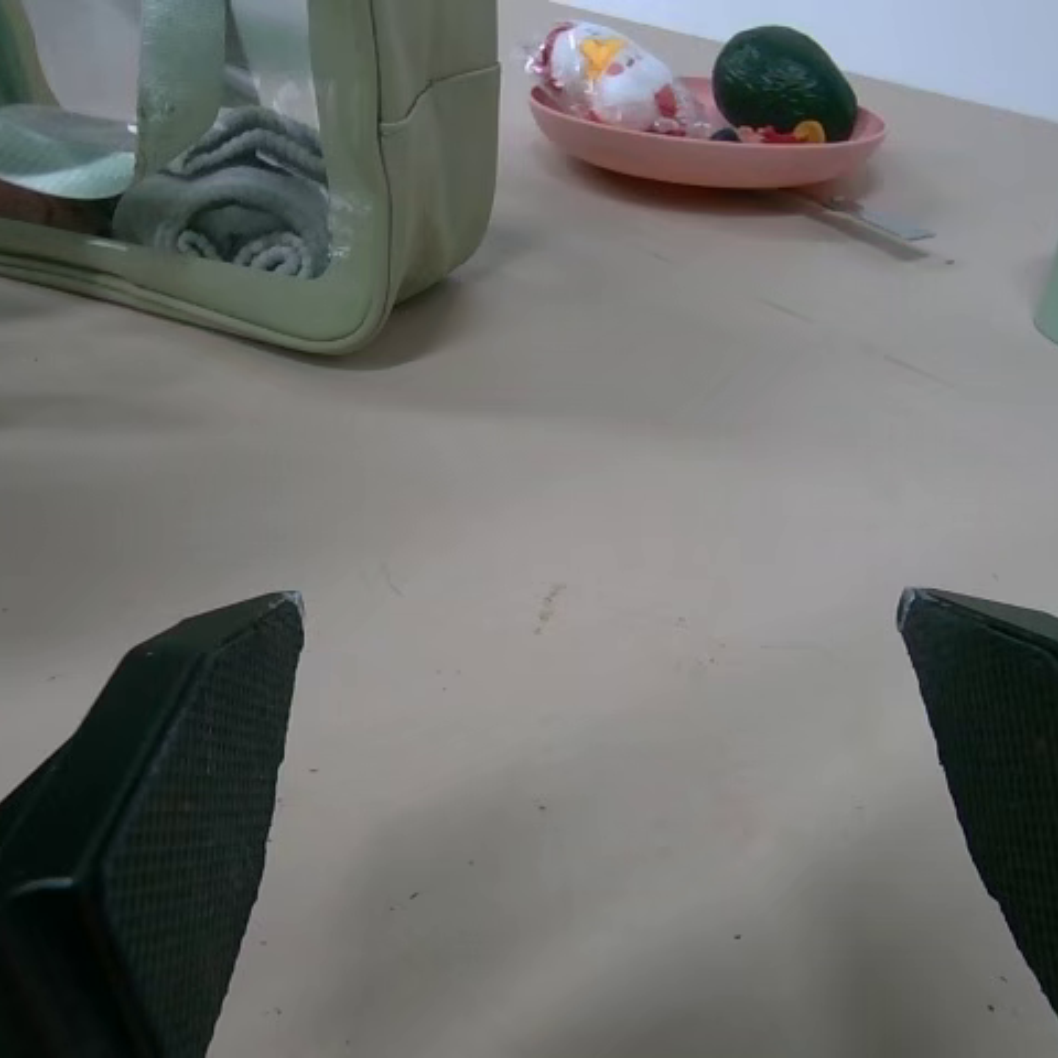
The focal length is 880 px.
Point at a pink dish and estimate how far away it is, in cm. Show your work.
Location: (699, 164)
Endpoints: (542, 133), (870, 153)
Apparent size = √((870 − 542)² + (153 − 133)²) = 329 px
Actual size ≈ 16.8 cm
Depth = focal length × actual size ÷ apparent size = 880 × 16.8 ÷ 329 = 44.9 cm
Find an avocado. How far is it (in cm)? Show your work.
Location: (779, 82)
Endpoints: (714, 69), (853, 92)
Apparent size = √((853 − 714)² + (92 − 69)²) = 141 px
Actual size ≈ 8.0 cm
Depth = focal length × actual size ÷ apparent size = 880 × 8.0 ÷ 141 = 49.9 cm
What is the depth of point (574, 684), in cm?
19.2
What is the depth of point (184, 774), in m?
0.07
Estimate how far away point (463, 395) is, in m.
0.28
